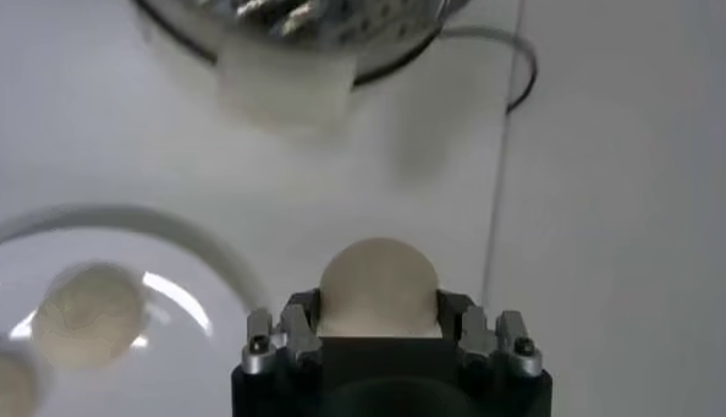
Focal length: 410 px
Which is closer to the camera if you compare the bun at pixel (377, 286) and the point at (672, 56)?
The bun at pixel (377, 286).

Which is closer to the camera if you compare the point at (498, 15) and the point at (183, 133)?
The point at (183, 133).

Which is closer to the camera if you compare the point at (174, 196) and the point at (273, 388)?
The point at (273, 388).

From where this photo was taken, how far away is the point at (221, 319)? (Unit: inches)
15.3in.

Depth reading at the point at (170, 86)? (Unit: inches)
16.4in.

